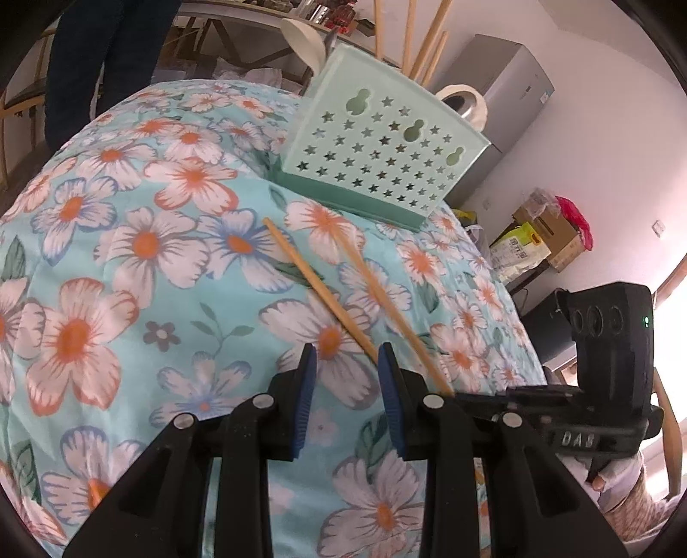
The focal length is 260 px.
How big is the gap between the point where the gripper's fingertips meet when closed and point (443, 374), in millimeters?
84

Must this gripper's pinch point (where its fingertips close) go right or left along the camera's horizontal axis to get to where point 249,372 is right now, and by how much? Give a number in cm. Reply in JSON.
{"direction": "left", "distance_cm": 4.2}

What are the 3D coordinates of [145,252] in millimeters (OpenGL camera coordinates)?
(-105, 20, -110)

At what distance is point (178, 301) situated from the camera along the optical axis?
0.109 metres

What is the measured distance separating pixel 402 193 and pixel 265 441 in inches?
9.87

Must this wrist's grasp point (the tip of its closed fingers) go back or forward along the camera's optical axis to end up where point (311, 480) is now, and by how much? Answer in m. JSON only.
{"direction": "back", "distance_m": 0.040}

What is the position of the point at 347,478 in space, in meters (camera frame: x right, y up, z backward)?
(0.002, -0.087, -0.098)

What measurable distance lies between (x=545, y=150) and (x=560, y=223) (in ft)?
2.518

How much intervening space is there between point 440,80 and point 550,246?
163.5cm

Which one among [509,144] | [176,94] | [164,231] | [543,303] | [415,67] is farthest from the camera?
[509,144]

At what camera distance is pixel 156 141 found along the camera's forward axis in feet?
0.484

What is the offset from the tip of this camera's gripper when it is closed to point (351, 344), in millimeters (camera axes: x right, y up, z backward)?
(4, 4, -17)

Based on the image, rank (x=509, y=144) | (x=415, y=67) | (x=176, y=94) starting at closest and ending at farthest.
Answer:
(x=415, y=67) < (x=176, y=94) < (x=509, y=144)

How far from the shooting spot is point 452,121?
18.9cm

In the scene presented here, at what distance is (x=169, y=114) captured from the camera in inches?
7.44

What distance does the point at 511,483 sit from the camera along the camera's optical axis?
0.140ft

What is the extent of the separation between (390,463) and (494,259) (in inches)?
61.26

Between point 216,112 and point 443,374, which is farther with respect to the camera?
point 216,112

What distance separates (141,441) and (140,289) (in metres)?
0.071

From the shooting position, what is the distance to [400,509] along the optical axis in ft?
0.317

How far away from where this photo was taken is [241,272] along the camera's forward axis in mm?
138

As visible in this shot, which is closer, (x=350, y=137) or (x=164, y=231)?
(x=164, y=231)

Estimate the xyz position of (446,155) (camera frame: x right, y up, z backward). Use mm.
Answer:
(101, 131, -221)

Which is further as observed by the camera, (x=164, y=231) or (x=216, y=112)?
(x=216, y=112)

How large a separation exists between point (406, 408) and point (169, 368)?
0.307 feet

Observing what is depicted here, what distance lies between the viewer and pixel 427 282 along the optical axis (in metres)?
0.230

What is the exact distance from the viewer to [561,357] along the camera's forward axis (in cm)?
126.9
